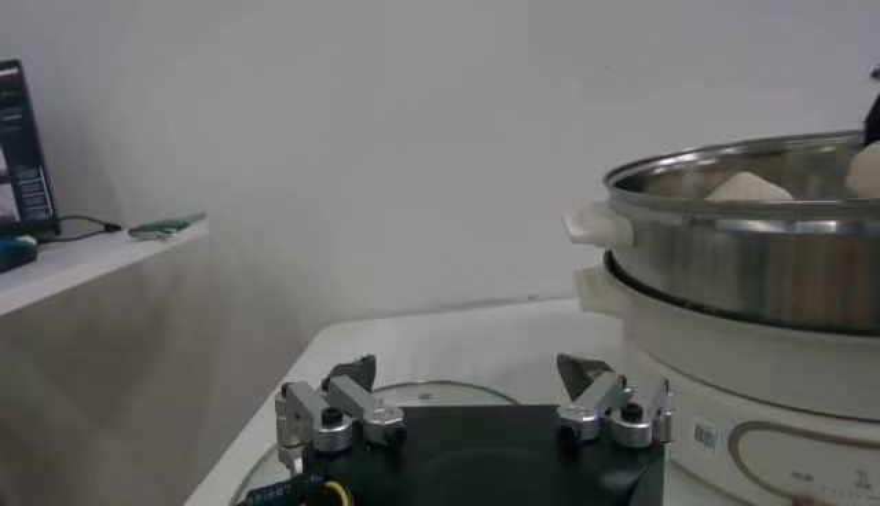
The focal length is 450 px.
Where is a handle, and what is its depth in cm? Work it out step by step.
Pixel: (597, 227)
Endpoints: (568, 229), (628, 222)
Size in the image = sqrt((628 - 568)^2 + (229 - 222)^2) = 60 px
Actual size ≈ 4.3 cm
Depth = focal length * actual size / size in the image = 450 * 4.3 / 60 = 32.2 cm
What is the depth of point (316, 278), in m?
0.741
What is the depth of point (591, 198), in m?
0.656
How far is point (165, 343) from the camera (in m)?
0.808
